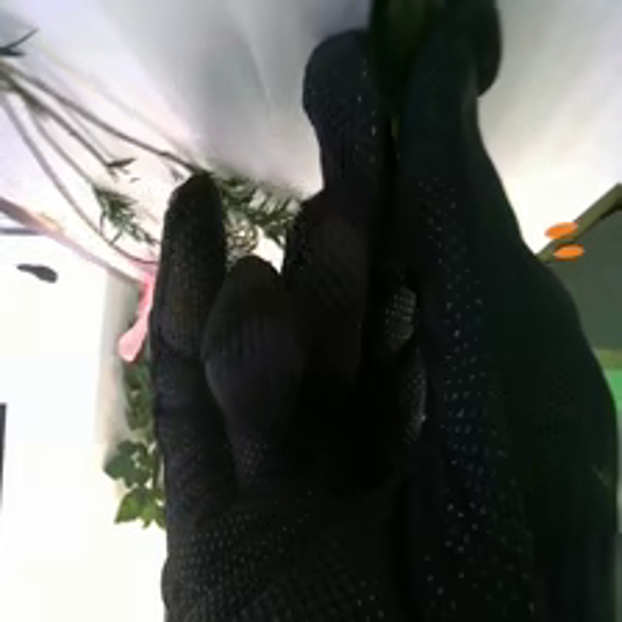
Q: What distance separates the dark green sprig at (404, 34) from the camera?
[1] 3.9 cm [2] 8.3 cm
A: 2
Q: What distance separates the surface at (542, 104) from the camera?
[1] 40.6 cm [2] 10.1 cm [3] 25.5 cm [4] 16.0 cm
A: 2
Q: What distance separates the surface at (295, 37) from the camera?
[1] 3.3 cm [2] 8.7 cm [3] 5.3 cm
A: 2
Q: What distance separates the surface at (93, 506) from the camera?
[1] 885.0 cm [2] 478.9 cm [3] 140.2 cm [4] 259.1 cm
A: 4
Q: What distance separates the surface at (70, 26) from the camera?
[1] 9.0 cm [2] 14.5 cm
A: 1
